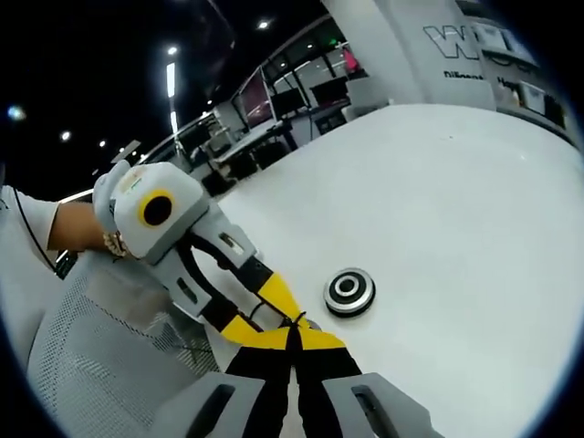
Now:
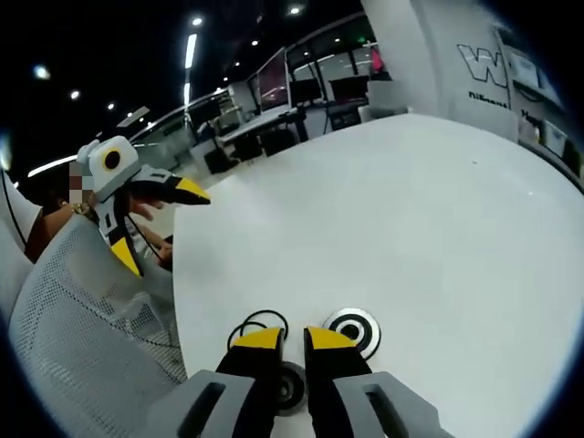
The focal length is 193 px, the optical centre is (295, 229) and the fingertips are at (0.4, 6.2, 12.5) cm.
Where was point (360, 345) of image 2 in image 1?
[355, 296]
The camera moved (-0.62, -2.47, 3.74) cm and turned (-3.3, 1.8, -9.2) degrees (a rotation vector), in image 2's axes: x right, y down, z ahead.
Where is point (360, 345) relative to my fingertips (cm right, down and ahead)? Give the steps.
In image 1: (355, 296)
Lens distortion: too large to triangulate
Depth ≈ 10.2 cm
Right of the camera ≈ 4.1 cm
Down from the camera ≈ 7.4 cm
Offset = (right, down, depth) - fingertips = (4.1, 7.4, 10.2) - (0.4, 6.2, 12.5) = (3.7, 1.2, -2.3) cm
Between the fingers? maybe
